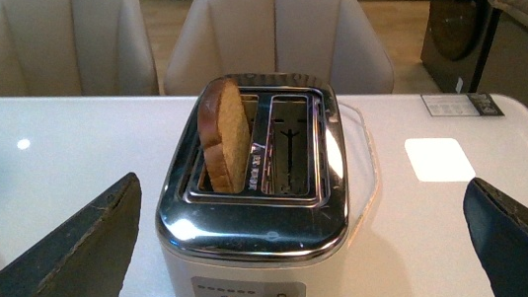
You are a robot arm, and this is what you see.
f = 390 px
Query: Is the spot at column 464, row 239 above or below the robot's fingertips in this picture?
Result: In the picture, the spot at column 464, row 239 is below the robot's fingertips.
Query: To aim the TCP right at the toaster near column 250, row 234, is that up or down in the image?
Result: Down from the camera's view.
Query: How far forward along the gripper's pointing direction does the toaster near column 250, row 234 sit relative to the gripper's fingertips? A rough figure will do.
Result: 5 inches or so.
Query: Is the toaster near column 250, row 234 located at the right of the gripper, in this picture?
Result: no
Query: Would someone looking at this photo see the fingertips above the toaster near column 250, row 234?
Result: Yes.
